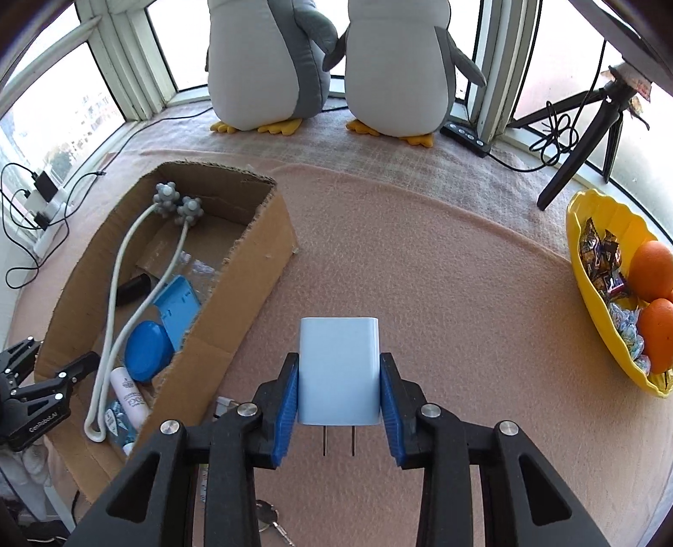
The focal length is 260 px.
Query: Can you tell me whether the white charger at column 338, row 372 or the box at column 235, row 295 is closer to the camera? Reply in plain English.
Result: Of the two, the white charger at column 338, row 372 and the box at column 235, row 295, the one nearest the camera is the white charger.
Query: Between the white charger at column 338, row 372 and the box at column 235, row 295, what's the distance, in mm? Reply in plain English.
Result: The white charger at column 338, row 372 and the box at column 235, row 295 sit about 74mm from each other.
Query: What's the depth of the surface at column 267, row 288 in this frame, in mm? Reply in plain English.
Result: The surface at column 267, row 288 appears at a camera distance of 178mm.
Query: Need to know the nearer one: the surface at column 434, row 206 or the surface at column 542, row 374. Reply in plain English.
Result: In the comparison between the surface at column 434, row 206 and the surface at column 542, row 374, the closer to the camera is the surface at column 542, row 374.
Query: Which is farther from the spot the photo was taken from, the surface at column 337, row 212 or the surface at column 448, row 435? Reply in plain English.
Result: Given the surface at column 337, row 212 and the surface at column 448, row 435, the farther one from the lens is the surface at column 337, row 212.
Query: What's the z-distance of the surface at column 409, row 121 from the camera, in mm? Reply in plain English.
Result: Along the camera's viewing axis, the surface at column 409, row 121 is 245mm out.
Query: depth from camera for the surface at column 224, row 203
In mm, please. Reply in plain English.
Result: The estimated depth of the surface at column 224, row 203 from the camera is 205mm.
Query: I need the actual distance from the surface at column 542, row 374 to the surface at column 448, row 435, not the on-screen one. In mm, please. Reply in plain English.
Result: From the surface at column 542, row 374 to the surface at column 448, row 435 it is 147mm.
